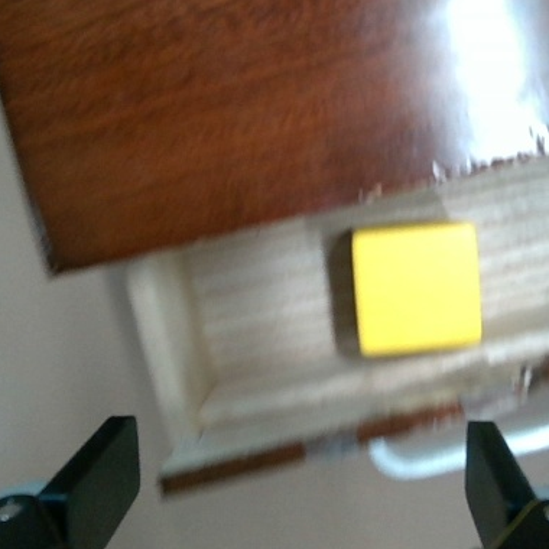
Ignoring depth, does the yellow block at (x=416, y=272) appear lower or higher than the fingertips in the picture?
Higher.
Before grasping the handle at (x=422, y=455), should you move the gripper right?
Yes.
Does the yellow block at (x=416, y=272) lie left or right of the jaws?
Right.
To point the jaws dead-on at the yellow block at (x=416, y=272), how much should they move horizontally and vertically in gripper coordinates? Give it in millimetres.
39 millimetres to the right, 37 millimetres up.
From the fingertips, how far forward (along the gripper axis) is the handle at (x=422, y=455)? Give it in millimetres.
74 millimetres.
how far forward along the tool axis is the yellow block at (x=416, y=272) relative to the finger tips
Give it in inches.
2.3 inches.
